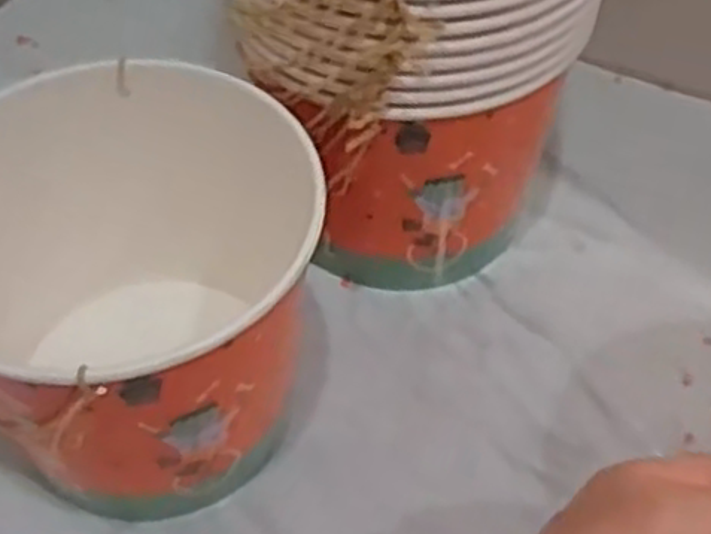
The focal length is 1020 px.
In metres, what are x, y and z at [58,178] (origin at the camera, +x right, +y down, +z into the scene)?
(-0.132, -0.039, 0.445)

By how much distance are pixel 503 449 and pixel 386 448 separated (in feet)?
0.17

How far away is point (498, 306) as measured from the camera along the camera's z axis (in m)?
0.52

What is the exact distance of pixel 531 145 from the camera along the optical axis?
0.48m

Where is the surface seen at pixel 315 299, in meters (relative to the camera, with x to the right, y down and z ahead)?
(-0.021, 0.017, 0.526)

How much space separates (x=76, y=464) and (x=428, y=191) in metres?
0.19

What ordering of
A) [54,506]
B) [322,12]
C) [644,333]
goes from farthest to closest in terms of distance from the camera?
[644,333], [54,506], [322,12]

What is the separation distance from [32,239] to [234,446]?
134 mm

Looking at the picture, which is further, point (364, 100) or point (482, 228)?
point (482, 228)

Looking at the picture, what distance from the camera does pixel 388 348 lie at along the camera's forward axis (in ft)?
1.67

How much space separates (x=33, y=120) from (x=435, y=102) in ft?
0.55

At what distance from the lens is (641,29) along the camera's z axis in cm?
61.3

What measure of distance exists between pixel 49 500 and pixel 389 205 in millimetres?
206

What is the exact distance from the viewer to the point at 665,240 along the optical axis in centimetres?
55.7

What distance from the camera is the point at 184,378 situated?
355 mm

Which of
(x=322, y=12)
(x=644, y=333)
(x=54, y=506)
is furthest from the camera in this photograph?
(x=644, y=333)

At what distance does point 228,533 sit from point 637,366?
0.21 m

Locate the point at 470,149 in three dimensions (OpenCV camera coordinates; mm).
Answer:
(50, -51, 448)

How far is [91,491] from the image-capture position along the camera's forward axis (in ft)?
1.38

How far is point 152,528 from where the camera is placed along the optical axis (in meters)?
0.45

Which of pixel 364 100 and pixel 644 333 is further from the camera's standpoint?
pixel 644 333

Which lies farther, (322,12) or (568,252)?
(568,252)

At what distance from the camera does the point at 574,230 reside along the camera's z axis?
1.831ft
